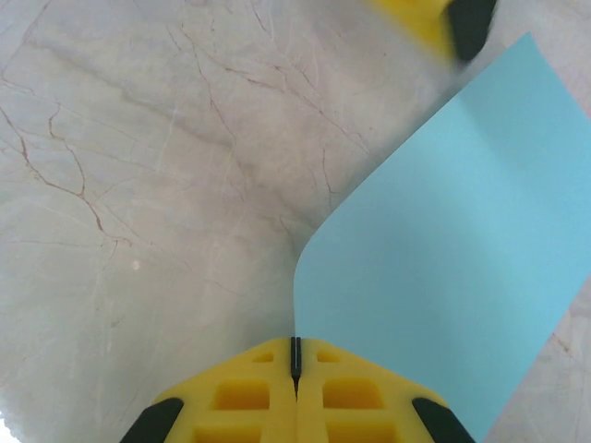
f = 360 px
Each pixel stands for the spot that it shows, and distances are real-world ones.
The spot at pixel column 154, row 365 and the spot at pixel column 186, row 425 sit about 0.054 m from each other.
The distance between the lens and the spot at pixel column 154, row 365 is 0.104 m.
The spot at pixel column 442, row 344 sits 0.135 m from the camera.
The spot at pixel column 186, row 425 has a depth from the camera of 0.056 m.
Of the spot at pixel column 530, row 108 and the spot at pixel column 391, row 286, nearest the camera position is the spot at pixel column 391, row 286.
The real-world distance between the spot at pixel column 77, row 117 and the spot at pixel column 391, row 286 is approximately 0.117 m.
